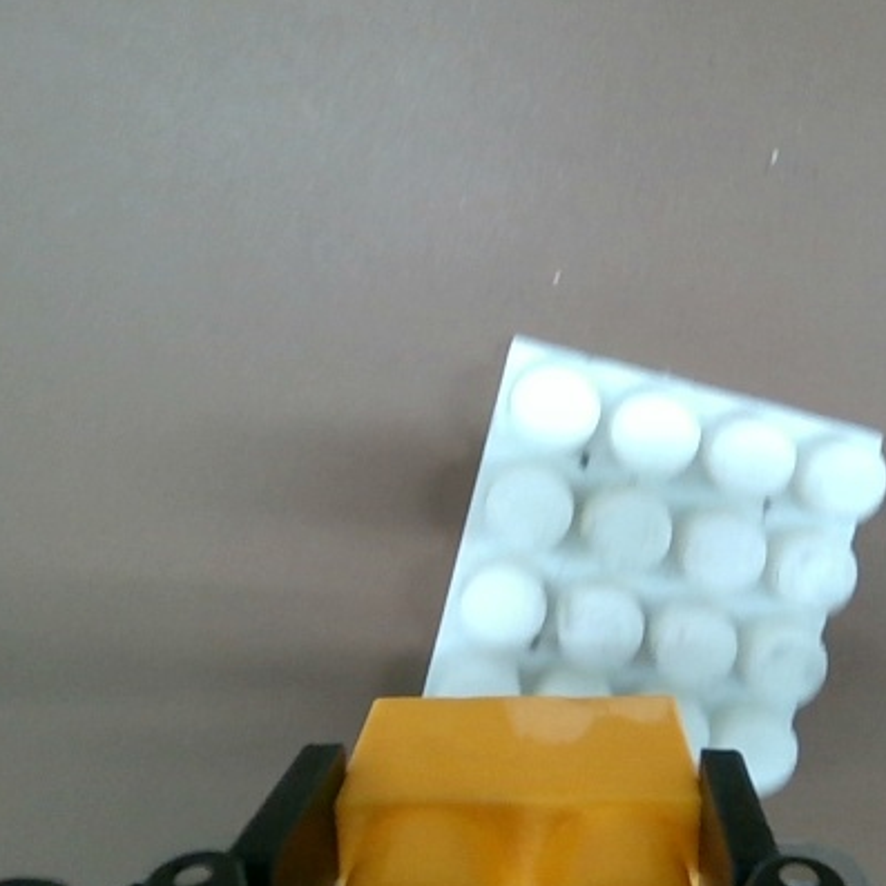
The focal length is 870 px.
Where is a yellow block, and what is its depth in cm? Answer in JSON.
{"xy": [503, 824], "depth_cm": 14.4}
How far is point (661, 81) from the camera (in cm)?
26.1
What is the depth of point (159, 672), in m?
0.274
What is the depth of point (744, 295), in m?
0.278
